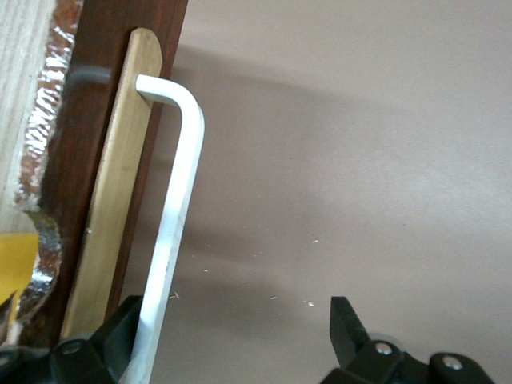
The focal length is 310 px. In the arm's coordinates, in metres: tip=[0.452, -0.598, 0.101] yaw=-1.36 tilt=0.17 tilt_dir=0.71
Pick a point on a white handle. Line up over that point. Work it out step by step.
White handle: at (157, 90)
Spot straight below the gripper: (258, 272)
Error right in the image: about -0.028 m
Error up in the image: about 0.106 m
Image right, in the arm's axes = (cos(yaw), sin(yaw)) = (cos(-1.36), sin(-1.36)) = (0.209, -0.978)
Image up, in the arm's axes = (-sin(yaw), cos(yaw)) = (0.978, 0.209)
Move = error right * image right + error up * image up = -0.028 * (0.209, -0.978) + 0.106 * (0.978, 0.209) = (0.098, 0.050) m
Target = tip + move = (0.452, -0.598) + (0.098, 0.050) = (0.550, -0.548) m
Length of the move = sqrt(0.098^2 + 0.050^2) = 0.110 m
Lined up to begin with (within 0.02 m)? 0.110 >= 0.02, so no
